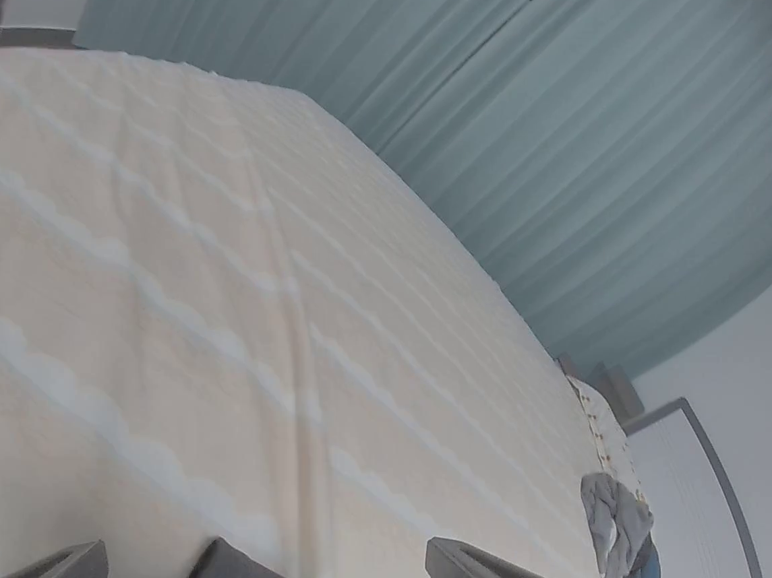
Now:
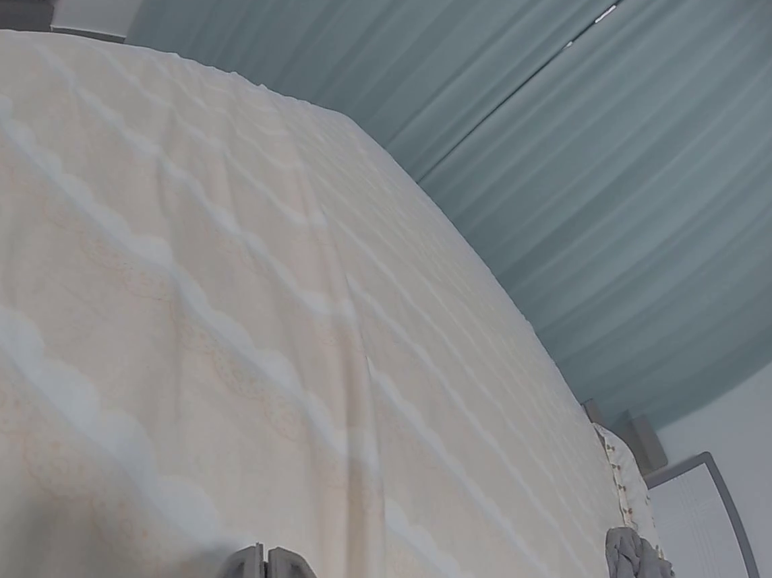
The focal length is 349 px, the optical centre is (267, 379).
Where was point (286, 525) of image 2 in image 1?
[240, 471]
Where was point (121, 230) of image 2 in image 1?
[82, 236]
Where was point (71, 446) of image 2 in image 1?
[57, 419]
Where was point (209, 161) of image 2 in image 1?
[159, 160]
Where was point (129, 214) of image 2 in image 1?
[89, 221]
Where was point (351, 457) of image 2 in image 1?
[299, 414]
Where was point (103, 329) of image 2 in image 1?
[74, 324]
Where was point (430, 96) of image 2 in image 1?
[387, 66]
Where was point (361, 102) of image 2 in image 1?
[318, 76]
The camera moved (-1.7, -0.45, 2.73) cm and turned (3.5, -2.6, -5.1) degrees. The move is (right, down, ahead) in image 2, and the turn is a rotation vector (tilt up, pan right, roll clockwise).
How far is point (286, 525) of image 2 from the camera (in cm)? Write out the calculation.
Same point in image 1: (240, 471)
Lens distortion: small
Without the rotation = (240, 471) rotated by (-3.5, 2.6, 5.1) degrees = (246, 492)
Shift in x = 246 − 286 = -40 px
Pixels from centre = 246 − 267 = -21 px
Depth = (focal length × move right − pixels from centre × move ahead) / shift = (349 × (-1.7) − (-21) × 2.73) / (-40) = (-593.3 − (-57.33)) / (-40) = -535.97 / (-40) = 13.4 cm
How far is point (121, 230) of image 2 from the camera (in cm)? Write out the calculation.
Same point in image 1: (82, 236)
Lens distortion: too large to triangulate
Depth ≈ 15.6 cm
